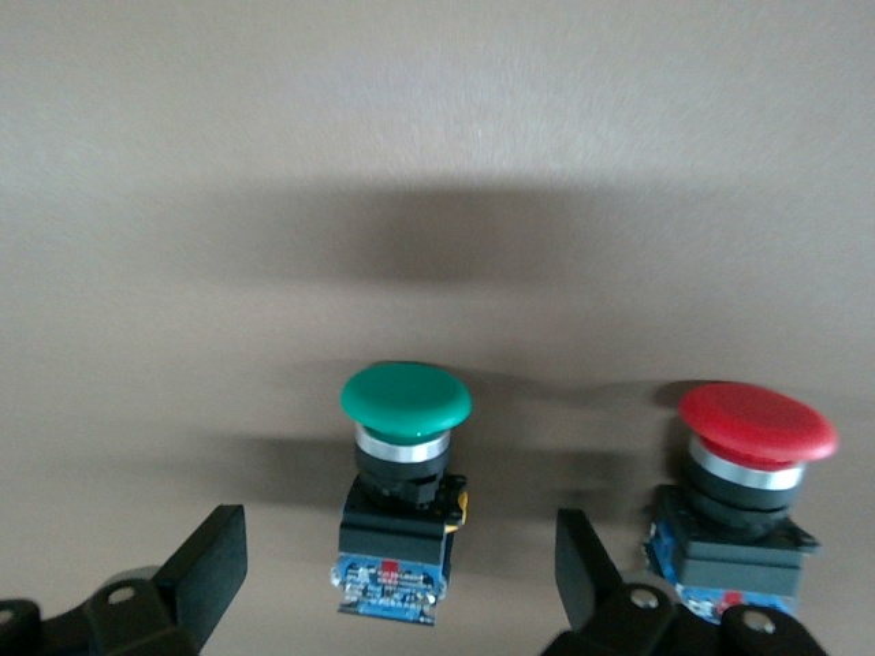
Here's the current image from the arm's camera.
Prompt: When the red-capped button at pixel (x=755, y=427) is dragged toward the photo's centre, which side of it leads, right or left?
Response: left

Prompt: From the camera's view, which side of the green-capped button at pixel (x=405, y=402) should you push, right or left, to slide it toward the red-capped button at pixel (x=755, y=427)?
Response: left

